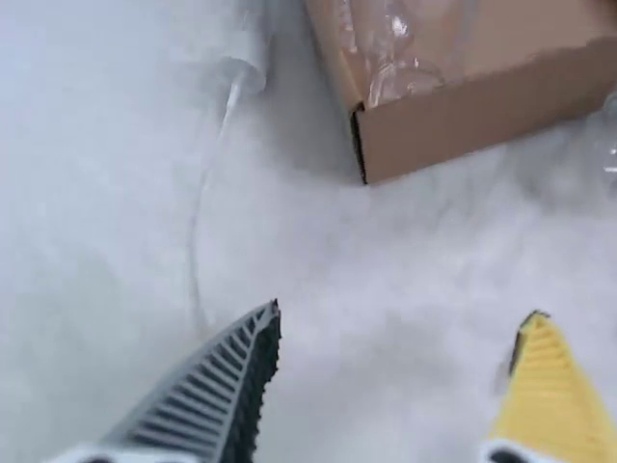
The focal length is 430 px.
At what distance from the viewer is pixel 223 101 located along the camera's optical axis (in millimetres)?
203

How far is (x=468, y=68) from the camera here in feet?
0.575

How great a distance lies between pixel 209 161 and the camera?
19.3cm

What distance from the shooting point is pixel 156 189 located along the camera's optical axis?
194 millimetres

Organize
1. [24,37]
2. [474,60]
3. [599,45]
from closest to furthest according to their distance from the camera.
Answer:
[599,45], [474,60], [24,37]

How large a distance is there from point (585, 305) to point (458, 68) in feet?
0.330

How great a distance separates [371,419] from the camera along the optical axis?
146 mm

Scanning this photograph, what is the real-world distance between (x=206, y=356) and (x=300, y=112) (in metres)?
0.123

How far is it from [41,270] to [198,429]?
148 millimetres

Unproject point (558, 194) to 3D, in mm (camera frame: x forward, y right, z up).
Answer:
(158, 90, 14)

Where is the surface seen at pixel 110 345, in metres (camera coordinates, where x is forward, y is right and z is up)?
(0.174, -0.080, -0.045)

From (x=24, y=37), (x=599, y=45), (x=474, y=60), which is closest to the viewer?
(x=599, y=45)

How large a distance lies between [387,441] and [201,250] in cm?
10.0

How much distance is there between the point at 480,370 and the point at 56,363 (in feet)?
0.533

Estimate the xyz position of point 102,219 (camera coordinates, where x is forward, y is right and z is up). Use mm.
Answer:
(195, -93, 6)

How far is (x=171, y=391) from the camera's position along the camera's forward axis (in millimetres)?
91

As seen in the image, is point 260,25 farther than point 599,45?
Yes

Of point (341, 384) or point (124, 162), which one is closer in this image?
point (341, 384)

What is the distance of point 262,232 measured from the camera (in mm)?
177

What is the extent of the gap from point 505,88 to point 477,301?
0.233 feet

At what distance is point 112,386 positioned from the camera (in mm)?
169

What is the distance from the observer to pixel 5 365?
18.1cm
